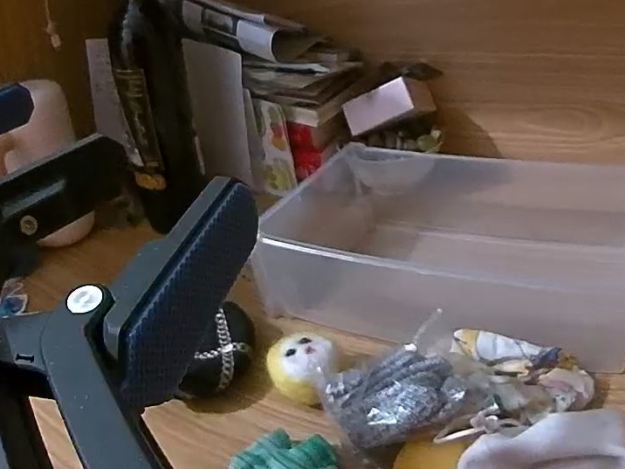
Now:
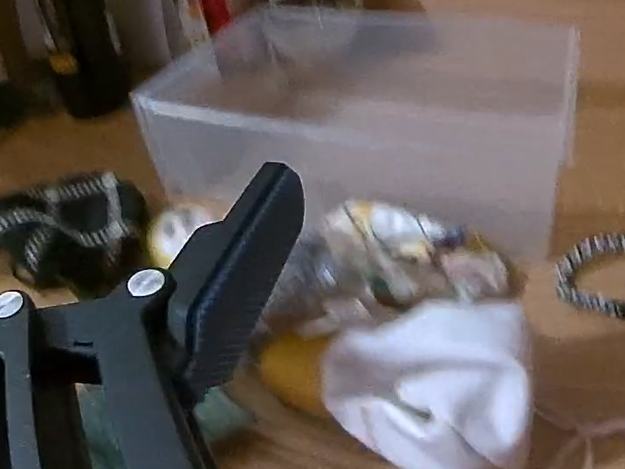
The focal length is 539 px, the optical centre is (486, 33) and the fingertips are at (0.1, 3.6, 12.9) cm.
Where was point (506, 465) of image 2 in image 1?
out of view
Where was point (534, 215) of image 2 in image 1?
[616, 336]
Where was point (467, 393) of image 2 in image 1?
out of view
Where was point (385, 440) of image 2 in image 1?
out of view
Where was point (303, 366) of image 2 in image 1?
[440, 468]
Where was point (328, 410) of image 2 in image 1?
out of view
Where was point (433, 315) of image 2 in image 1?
[552, 420]
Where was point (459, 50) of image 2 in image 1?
[534, 186]
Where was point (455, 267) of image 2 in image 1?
[551, 382]
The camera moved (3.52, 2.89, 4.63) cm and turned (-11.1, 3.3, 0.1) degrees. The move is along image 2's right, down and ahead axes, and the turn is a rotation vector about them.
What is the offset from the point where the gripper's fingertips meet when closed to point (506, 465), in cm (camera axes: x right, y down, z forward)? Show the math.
In image 1: out of view, so can't triangulate
Estimated depth ≈ 13.0 cm
Right of the camera ≈ 0.6 cm
Down from the camera ≈ 13.6 cm
From the fingertips = (right, down, depth) - fingertips = (0.6, 13.6, 13.0) - (0.1, 3.6, 12.9) = (0.5, 10.0, 0.1) cm
Is that point where the fingertips would close? no
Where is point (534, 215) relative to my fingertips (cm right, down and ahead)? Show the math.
In image 1: (616, 336)
Lens distortion: too large to triangulate
Estimated depth ≈ 25.3 cm
Right of the camera ≈ 2.4 cm
Down from the camera ≈ 8.9 cm
From the fingertips = (right, down, depth) - fingertips = (2.4, 8.9, 25.3) - (0.1, 3.6, 12.9) = (2.3, 5.3, 12.4) cm
Is that point where the fingertips would close? no
